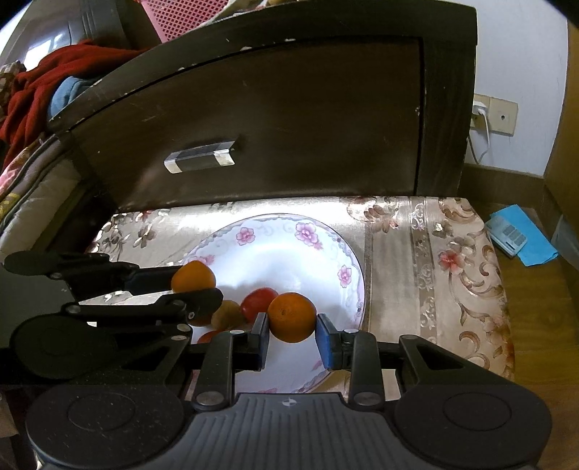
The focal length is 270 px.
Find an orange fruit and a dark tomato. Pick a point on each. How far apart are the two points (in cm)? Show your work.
Orange fruit: at (290, 312), depth ≈ 13.3 cm
Dark tomato: at (258, 300), depth ≈ 20.5 cm
Offset in the image plane ≈ 2.6 cm
Depth offset = 20.5 − 13.3 = 7.2 cm
Straight-line distance = √(offset in the image plane² + depth offset²) = √(2.6² + 7.2²) = 7.7 cm
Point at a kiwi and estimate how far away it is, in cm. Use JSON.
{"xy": [228, 317], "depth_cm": 20.7}
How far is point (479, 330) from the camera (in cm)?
16.8
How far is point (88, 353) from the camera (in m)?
0.08
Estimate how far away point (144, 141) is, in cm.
26.7
